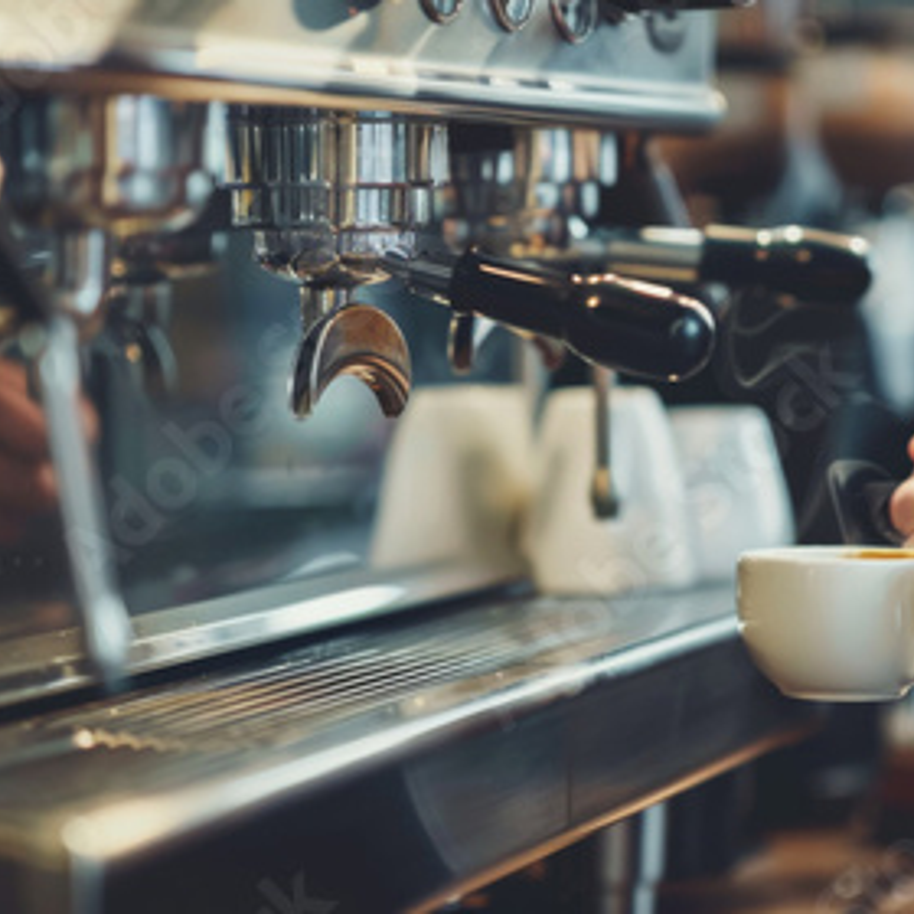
Report the depth value at the metal drip tray grate.
1) 174.1 centimeters
2) 116.1 centimeters
2) 116.1 centimeters
